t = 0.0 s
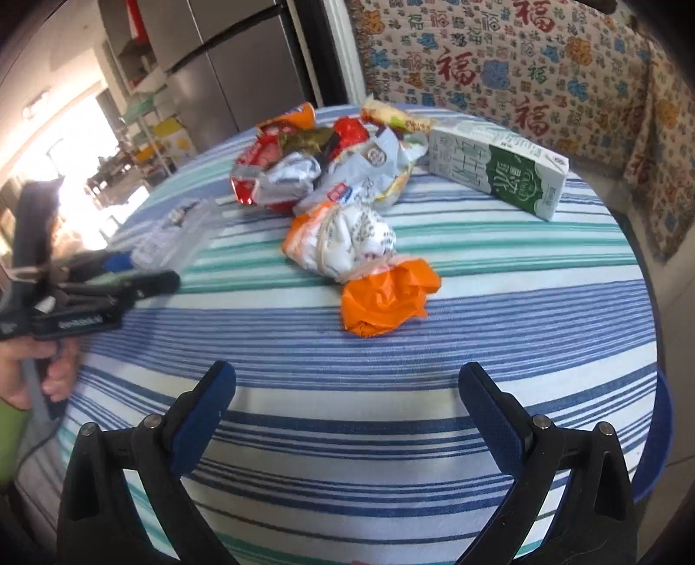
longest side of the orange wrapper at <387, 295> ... 0.052 m
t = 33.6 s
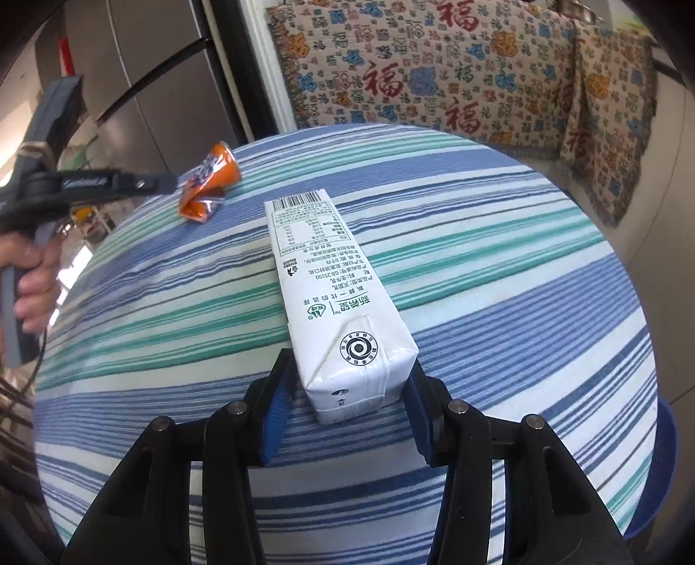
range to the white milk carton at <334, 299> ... 0.100 m
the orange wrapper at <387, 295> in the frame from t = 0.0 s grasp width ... 0.027 m
